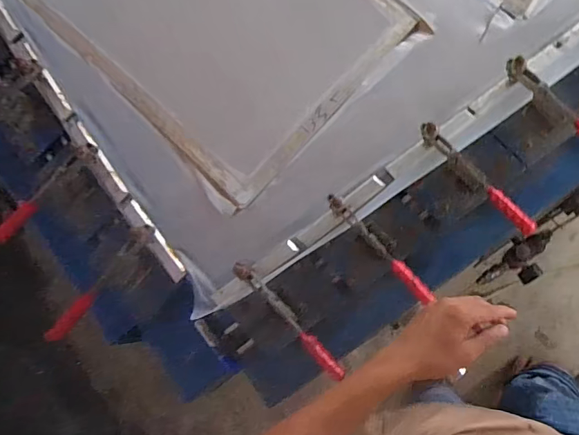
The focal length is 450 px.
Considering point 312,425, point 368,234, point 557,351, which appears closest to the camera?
point 312,425

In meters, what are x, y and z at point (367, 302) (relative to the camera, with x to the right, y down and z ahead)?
(0.126, 0.137, 0.691)

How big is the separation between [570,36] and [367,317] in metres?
0.512

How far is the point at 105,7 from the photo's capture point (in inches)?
36.38

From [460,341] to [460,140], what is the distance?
339 millimetres

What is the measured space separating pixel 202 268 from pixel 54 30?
505 millimetres

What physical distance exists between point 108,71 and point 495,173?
66.8cm

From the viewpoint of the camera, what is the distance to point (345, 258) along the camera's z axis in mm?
693

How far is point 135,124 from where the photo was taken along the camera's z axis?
2.731 feet

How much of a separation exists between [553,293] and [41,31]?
1361mm

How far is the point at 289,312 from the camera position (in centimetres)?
66.3

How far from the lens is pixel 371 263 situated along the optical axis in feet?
2.276

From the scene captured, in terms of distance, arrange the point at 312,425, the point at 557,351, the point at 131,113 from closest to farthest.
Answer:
1. the point at 312,425
2. the point at 131,113
3. the point at 557,351

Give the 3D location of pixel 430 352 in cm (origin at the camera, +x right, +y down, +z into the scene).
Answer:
(14.6, 13.9, 43.0)

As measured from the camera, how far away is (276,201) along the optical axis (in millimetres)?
733

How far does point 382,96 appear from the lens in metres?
0.721

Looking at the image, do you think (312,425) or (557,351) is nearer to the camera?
(312,425)

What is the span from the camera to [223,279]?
717 mm

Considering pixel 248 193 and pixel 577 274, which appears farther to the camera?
pixel 577 274

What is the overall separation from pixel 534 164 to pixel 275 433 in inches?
20.82

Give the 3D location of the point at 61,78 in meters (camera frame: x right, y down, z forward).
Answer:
(-0.367, -0.223, 0.877)

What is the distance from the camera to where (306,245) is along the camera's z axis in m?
0.686

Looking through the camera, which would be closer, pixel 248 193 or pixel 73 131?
pixel 248 193
